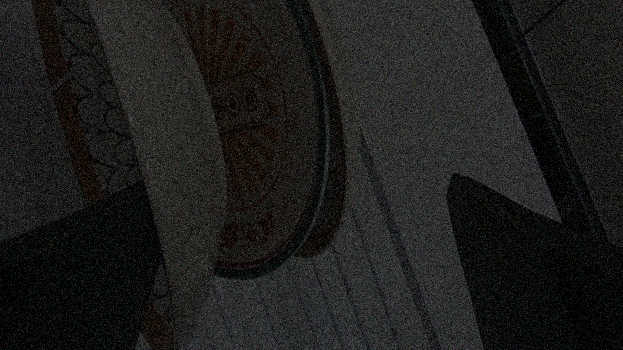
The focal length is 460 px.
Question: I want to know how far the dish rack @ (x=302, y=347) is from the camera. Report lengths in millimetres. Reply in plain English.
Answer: Maybe 368 mm.

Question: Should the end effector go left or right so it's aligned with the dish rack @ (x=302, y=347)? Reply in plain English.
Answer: Left, no doubt.

